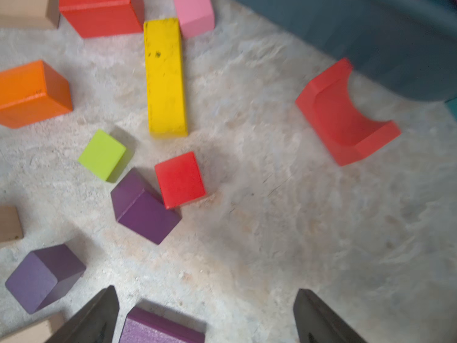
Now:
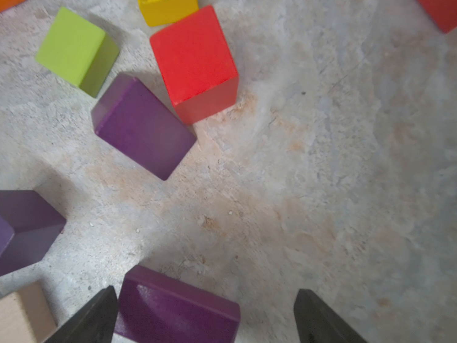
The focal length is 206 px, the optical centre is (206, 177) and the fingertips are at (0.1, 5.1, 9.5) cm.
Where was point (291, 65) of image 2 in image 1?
[245, 175]
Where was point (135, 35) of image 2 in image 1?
[145, 143]
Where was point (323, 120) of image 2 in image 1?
[264, 213]
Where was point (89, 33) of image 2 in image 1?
[115, 149]
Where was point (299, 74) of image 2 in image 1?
[250, 182]
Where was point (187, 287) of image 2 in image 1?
[167, 323]
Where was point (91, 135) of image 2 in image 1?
[109, 208]
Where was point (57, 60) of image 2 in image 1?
[92, 163]
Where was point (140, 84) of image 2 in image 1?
[146, 184]
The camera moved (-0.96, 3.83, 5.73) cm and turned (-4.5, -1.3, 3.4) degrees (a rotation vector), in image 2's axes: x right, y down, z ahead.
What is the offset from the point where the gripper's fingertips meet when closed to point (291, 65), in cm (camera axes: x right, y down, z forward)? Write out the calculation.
In image 1: (245, 175)
Lens distortion: small, but non-square pixels can throw off triangulation
Estimated depth ≈ 10.9 cm
Right of the camera ≈ 4.5 cm
Down from the camera ≈ -5.5 cm
Offset = (right, down, depth) - fingertips = (4.5, -5.5, 10.9) - (0.1, 5.1, 9.5) = (4.4, -10.6, 1.4) cm
Between the fingers? no
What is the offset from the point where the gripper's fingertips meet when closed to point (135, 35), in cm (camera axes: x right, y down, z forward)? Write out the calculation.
In image 1: (145, 143)
Lens distortion: small
Without the rotation = (145, 143) rotated by (4.5, 1.3, -3.4) degrees = (147, 130)
Shift in y = 130 - 35 = 95 px
Pixels from centre = 130 - 177 = -47 px
Depth = (focal length * move down - pixels from centre * move ahead) / shift = (206 * 3.83 - (-47) * 5.73) / 95 = (788.98 - (-269.31)) / 95 = 1058.29 / 95 = 11.1 cm
Right of the camera ≈ -3.9 cm
Down from the camera ≈ -7.1 cm
Offset = (right, down, depth) - fingertips = (-3.9, -7.1, 11.1) - (0.1, 5.1, 9.5) = (-4.0, -12.2, 1.6) cm
Between the fingers? no
